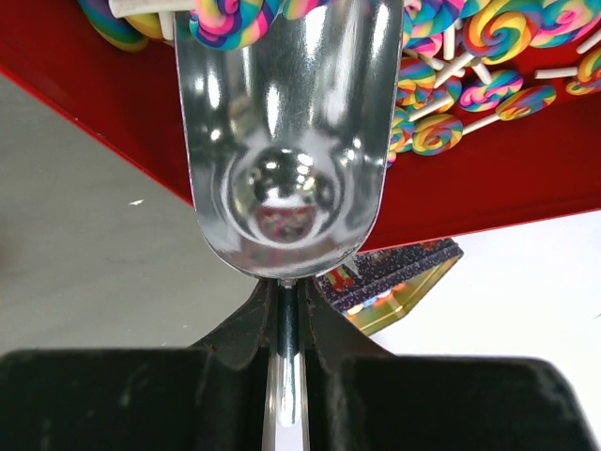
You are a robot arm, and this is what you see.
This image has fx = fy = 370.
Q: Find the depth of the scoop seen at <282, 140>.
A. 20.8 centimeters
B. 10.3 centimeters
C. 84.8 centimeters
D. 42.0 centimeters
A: B
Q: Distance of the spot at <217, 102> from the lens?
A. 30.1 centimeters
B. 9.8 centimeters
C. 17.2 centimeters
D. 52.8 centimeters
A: B
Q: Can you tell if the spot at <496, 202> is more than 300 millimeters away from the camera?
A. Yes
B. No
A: B
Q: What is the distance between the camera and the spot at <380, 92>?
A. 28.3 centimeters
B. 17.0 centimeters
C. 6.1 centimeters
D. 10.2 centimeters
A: D
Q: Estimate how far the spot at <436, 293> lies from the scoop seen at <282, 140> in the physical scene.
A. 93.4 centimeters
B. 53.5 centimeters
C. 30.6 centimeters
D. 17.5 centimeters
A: B
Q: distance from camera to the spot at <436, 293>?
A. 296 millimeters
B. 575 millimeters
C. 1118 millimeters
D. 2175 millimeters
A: B
